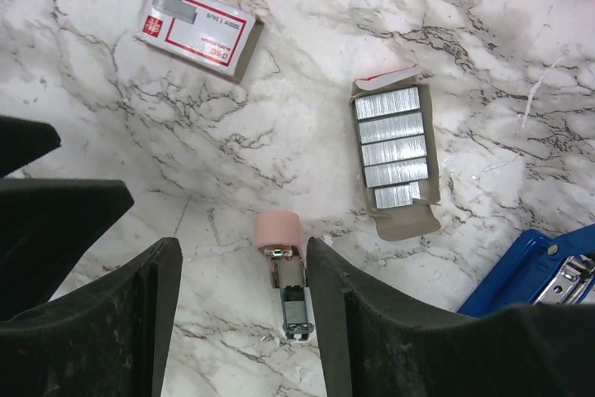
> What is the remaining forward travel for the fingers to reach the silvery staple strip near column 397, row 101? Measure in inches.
That'd be 3.5in.
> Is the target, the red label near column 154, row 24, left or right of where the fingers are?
left
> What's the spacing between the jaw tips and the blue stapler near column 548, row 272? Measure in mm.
Around 157mm to the blue stapler near column 548, row 272.
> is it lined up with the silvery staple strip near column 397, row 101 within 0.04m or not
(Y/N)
N
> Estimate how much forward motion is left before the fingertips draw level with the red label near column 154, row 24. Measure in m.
0.132m along the approach axis.
